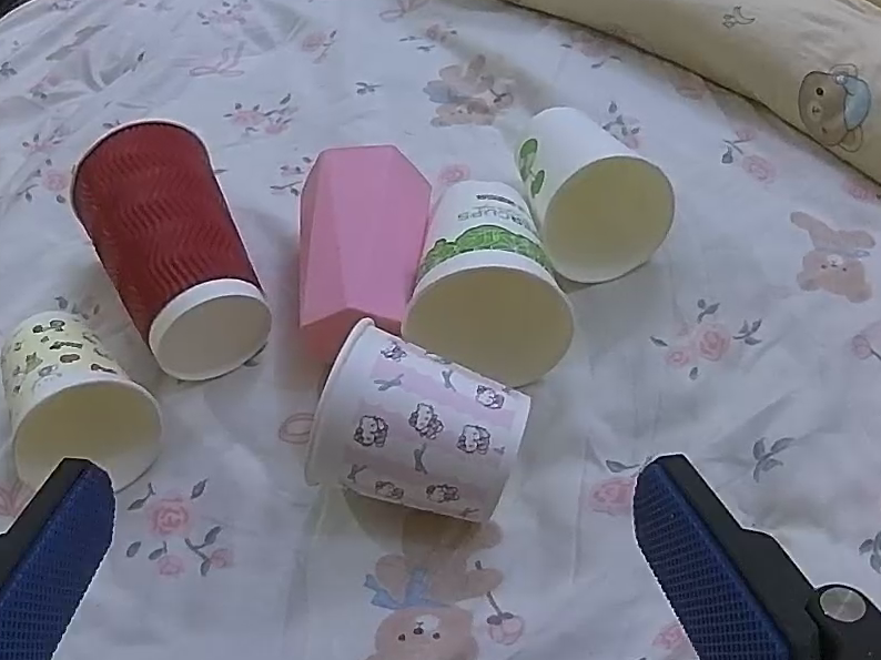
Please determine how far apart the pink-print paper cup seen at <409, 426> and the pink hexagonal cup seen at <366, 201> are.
0.122 meters
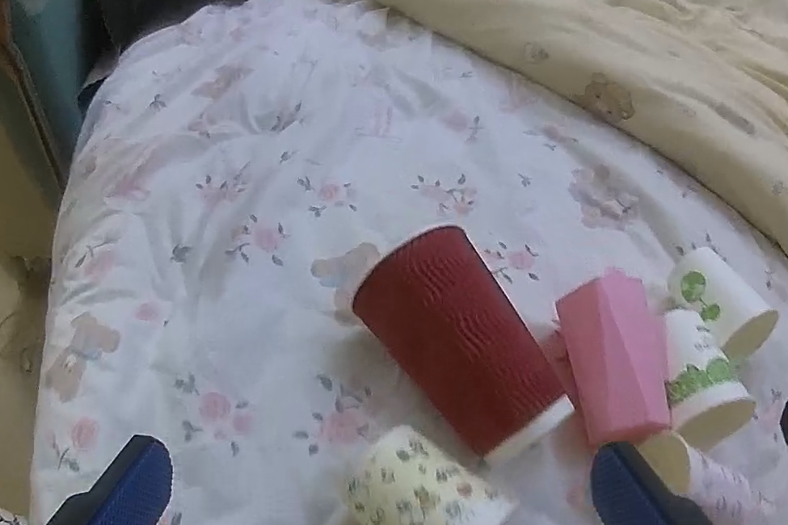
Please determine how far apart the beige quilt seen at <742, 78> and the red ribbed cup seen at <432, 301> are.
0.568 meters
